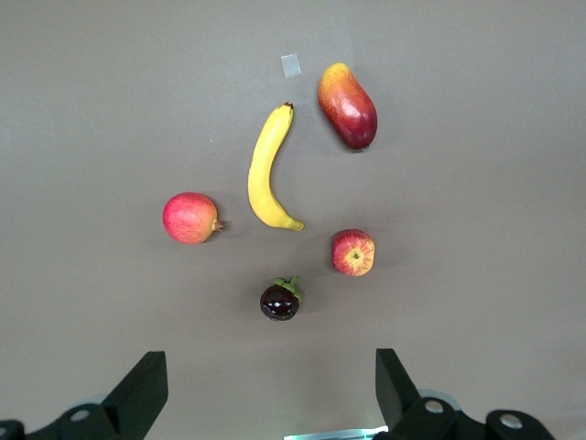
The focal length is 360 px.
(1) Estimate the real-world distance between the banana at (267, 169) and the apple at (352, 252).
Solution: 17.2 cm
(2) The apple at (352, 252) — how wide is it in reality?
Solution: 6.2 cm
